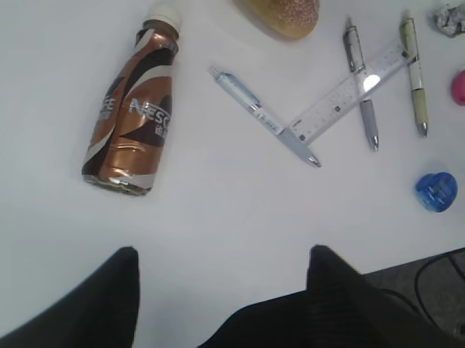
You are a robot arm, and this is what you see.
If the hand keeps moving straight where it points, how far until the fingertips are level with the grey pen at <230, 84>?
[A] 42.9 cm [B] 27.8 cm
[B]
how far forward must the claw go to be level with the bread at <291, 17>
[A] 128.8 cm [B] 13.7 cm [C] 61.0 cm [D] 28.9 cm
[D]
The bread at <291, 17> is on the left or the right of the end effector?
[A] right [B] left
[A]
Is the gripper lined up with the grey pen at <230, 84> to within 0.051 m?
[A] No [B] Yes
[B]
